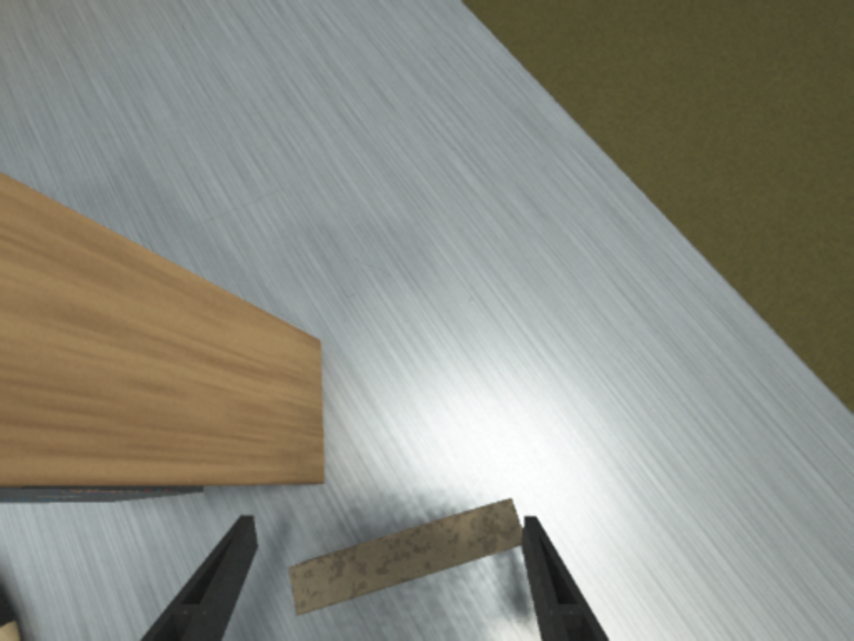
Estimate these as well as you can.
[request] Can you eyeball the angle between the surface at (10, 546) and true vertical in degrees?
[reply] 90
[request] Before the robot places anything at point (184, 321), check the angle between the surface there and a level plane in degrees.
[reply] 76
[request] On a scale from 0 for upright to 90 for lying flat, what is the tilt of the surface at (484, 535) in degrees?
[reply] 90
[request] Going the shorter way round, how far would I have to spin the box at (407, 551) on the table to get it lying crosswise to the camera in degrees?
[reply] 16
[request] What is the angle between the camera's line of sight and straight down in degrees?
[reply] 20
